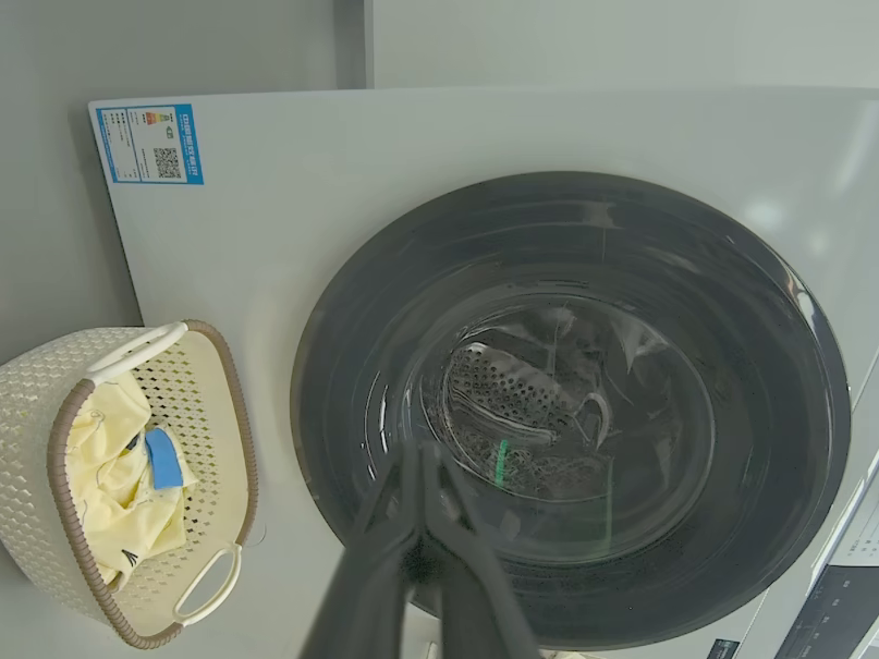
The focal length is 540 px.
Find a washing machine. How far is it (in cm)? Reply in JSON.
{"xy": [704, 297], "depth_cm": 39.7}
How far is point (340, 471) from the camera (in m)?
0.543
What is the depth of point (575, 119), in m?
0.376
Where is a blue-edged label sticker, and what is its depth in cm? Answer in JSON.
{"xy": [147, 132], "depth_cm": 46.0}
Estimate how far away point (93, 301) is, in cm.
53.0
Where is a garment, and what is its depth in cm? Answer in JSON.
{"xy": [127, 510], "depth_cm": 52.9}
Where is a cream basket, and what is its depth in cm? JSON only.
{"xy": [21, 404], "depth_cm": 38.6}
